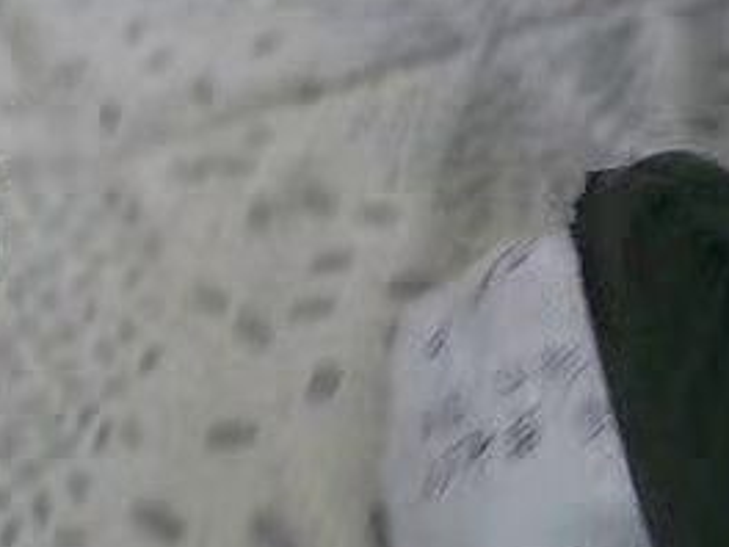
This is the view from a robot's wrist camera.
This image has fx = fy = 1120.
Question: Is pixel column 711, row 291 further back in the scene than pixel column 316, row 529?
Answer: no

Question: How far away from the viewer does pixel column 407, row 523 sit? Roughly is fine.
Answer: That's 17 centimeters.

Question: Give the 3D distance separating pixel column 476, row 106 and pixel column 106, row 404. Roughly is fine.
Answer: About 11 centimeters, straight-line.

Question: From where this photo was taken, how far away is pixel column 476, row 106? Roughly is fine.
Answer: That's 25 centimeters.

Question: Which is closer to where the photo was taken from, pixel column 98, row 349 or pixel column 45, row 167?
Answer: That would be pixel column 98, row 349.

Question: Quick one: depth of pixel column 106, row 404? Roughly is fine.
Answer: The depth is 18 centimeters.

